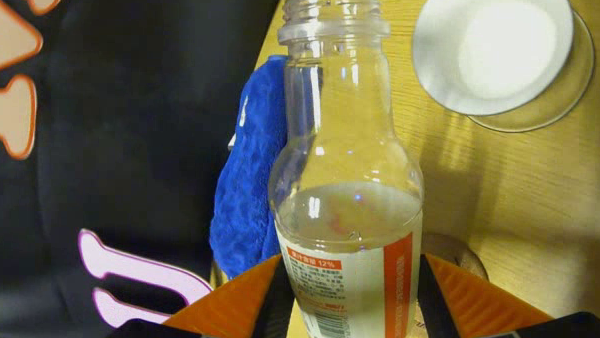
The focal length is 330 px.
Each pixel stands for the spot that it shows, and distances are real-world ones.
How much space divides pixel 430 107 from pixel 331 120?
5.35 inches

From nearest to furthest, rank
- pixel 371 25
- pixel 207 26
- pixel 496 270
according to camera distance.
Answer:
pixel 371 25
pixel 496 270
pixel 207 26

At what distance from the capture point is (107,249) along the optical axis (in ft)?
1.477

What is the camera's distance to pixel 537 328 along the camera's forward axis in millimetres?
62

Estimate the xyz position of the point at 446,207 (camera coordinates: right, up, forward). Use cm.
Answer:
(9.0, -3.0, 18.3)

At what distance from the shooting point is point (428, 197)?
196mm

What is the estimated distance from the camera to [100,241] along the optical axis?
0.448 metres

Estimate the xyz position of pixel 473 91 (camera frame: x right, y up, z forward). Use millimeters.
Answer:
(80, 40, 128)

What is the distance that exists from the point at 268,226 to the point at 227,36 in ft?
1.077

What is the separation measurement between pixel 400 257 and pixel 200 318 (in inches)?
2.91

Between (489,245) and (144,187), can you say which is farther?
(144,187)

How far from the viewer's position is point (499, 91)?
0.391 ft

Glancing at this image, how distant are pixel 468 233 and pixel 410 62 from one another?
151 millimetres

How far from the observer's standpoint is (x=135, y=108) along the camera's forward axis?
1.370ft

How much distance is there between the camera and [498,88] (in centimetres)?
12.1

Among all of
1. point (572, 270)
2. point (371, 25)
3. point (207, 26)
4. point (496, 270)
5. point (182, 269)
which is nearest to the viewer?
point (371, 25)

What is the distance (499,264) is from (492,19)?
0.153 m

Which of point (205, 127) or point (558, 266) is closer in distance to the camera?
point (558, 266)

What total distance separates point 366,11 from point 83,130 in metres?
0.451

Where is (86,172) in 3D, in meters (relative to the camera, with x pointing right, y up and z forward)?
(-0.327, -0.019, 0.410)

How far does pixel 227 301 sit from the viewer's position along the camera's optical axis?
0.110 meters

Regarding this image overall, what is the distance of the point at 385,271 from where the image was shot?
0.103 meters

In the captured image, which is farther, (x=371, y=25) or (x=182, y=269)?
(x=182, y=269)
